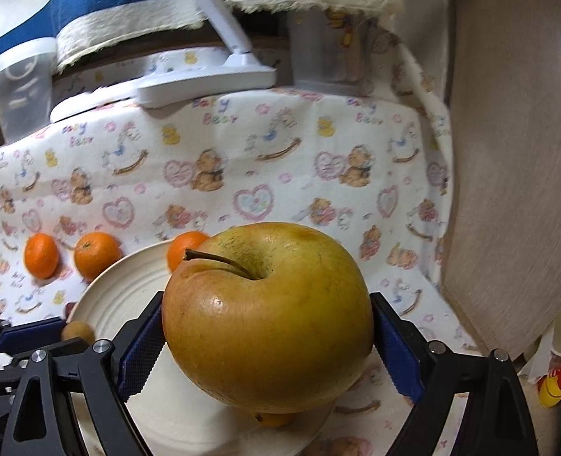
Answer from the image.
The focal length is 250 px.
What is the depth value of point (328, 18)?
Estimated at 15.4cm.
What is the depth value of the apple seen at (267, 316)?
Estimated at 7.2cm.
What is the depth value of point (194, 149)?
Estimated at 19.3cm.
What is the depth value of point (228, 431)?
Estimated at 10.8cm.
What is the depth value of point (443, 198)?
Estimated at 20.4cm.
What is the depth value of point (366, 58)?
Estimated at 18.9cm.
